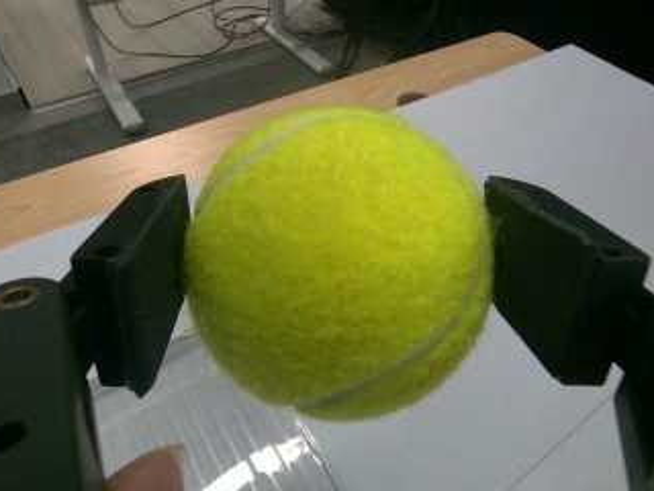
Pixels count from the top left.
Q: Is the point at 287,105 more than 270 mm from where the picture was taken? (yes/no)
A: Yes
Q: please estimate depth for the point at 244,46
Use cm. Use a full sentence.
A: The point at 244,46 lies at roughly 202.6 cm from the camera.
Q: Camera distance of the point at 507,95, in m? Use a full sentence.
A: The point at 507,95 appears at a camera distance of 0.500 m.
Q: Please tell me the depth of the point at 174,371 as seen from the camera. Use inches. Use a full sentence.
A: The point at 174,371 has a depth from the camera of 10.0 in.
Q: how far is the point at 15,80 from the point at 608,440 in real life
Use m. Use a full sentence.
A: distance from the point at 608,440 to the point at 15,80 is roughly 1.931 m
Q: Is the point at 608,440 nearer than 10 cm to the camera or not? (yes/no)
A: No
